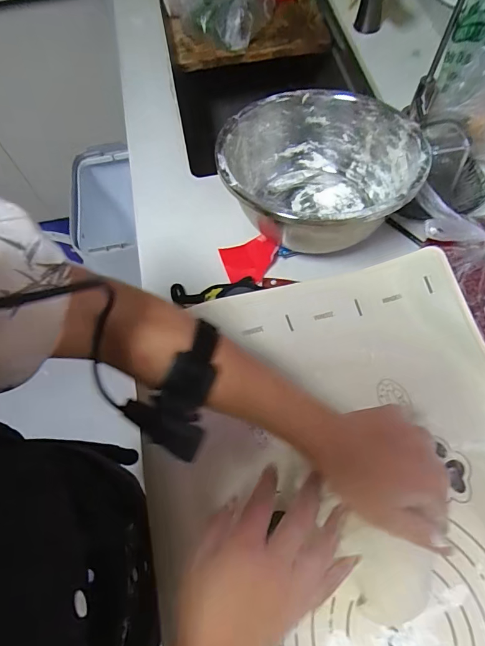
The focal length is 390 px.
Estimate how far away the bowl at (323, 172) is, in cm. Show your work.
Edges: (215, 162), (432, 162)
Actual size ≈ 28.7 cm
Size in the image = 432 − 215 = 217 px
Distance from the camera = focal length × actual size ÷ size in the image = 390 × 28.7 ÷ 217 = 51.6 cm
